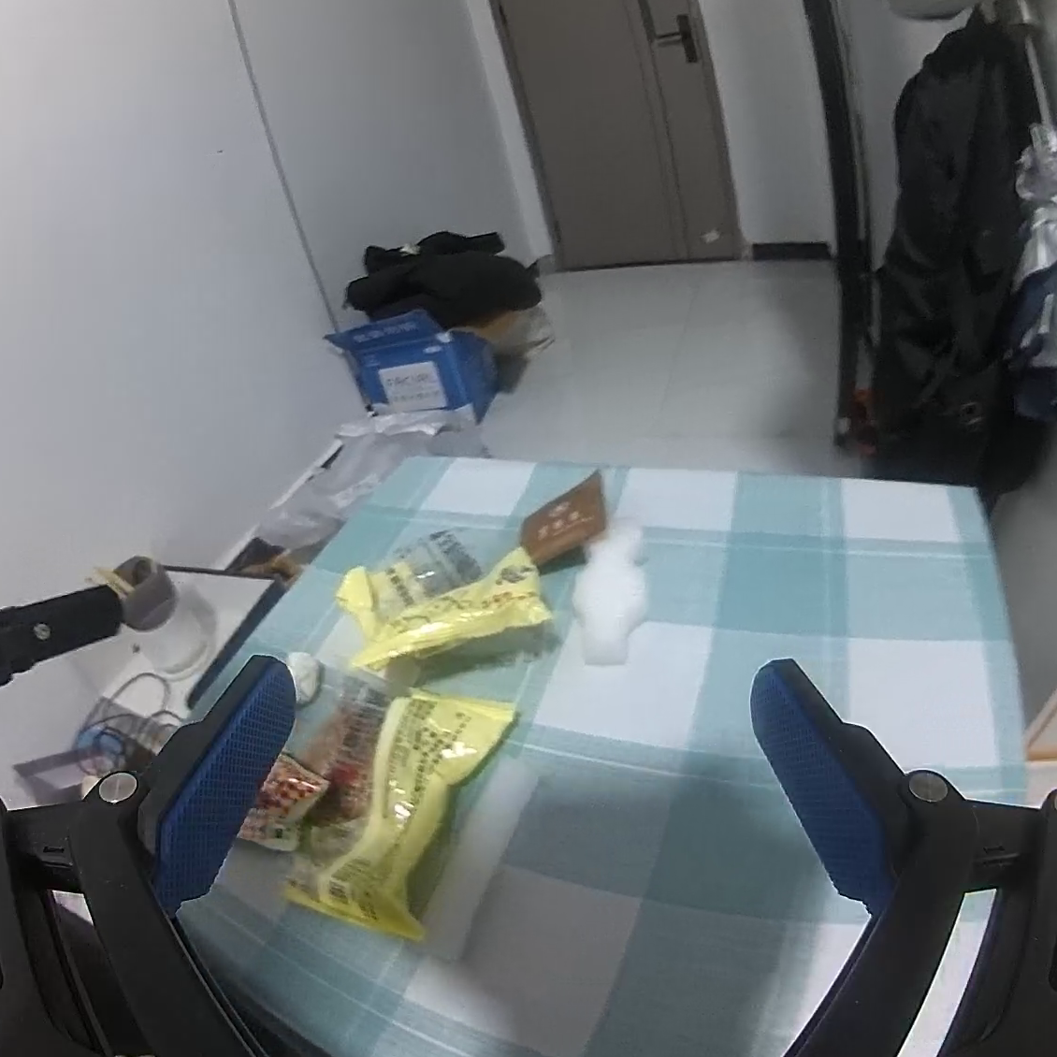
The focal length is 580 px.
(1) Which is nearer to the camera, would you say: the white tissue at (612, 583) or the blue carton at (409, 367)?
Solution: white tissue
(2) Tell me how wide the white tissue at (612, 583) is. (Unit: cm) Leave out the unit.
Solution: 3.7
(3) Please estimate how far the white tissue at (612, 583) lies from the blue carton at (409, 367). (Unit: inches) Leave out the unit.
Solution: 45.7
